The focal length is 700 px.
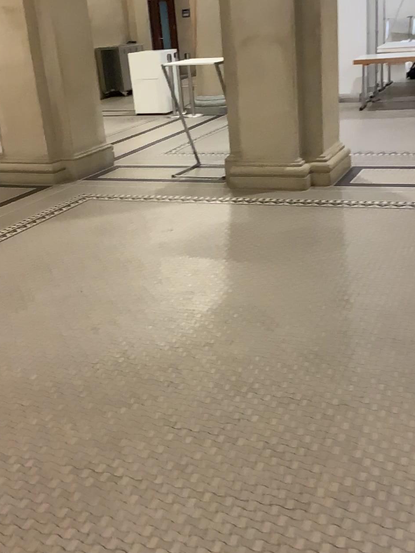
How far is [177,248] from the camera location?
15.7 ft

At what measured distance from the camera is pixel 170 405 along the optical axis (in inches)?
114

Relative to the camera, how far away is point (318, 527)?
7.06 ft

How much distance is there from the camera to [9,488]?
249 cm

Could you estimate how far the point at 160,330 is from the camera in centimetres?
359

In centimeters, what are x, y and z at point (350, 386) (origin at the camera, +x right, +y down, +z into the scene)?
(59, 46, 290)

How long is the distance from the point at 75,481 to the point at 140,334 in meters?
1.17

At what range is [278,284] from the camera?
4.03m

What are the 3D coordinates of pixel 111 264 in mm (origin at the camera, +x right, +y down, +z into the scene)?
(-624, -76, 4593)

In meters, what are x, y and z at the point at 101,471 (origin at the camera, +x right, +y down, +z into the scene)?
(-0.37, 0.69, 2.52)

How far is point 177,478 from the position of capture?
96.4 inches

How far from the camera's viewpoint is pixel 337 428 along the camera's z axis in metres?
2.62

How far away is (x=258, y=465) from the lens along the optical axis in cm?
247
